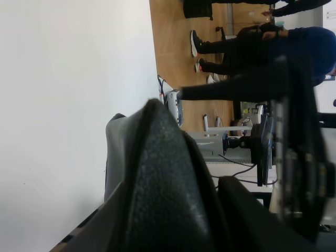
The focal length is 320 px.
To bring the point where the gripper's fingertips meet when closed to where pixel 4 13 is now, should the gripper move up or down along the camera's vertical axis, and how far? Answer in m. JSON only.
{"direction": "up", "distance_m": 0.150}

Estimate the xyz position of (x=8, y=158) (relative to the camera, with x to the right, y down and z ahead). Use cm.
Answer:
(-17.8, 3.6, 35.9)

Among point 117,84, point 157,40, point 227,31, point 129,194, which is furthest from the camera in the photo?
point 227,31

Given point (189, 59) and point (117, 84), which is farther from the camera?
point (189, 59)

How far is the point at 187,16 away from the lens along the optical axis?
2801 mm

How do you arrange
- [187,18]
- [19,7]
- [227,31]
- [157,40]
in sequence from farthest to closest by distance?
[227,31]
[187,18]
[157,40]
[19,7]

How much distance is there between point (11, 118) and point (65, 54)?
0.126 metres

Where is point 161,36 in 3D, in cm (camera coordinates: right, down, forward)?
(-5.5, -64.9, 232.5)

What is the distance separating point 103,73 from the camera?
1.753ft

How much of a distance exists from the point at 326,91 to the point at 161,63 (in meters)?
2.324

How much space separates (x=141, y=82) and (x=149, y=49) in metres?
0.087

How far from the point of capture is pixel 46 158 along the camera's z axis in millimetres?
414

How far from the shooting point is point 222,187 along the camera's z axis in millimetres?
110

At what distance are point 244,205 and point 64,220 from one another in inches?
16.03

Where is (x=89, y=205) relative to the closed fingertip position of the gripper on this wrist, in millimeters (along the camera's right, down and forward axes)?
(-129, 95, 384)

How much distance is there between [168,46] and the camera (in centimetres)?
243.9

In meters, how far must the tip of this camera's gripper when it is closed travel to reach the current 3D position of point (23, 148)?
0.312

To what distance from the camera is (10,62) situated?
1.177 ft

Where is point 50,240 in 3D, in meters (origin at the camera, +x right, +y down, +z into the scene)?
(-0.156, 0.149, 0.423)

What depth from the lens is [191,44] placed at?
2944mm

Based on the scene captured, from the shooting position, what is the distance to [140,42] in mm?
660

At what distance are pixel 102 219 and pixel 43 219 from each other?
14.32 inches

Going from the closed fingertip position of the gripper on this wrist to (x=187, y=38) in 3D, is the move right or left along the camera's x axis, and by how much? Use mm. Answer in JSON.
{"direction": "right", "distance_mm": 152}

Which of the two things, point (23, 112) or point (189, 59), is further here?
point (189, 59)

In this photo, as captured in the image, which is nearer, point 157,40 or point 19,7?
point 19,7

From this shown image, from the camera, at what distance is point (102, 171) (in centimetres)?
53.4

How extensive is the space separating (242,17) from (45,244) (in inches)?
157.98
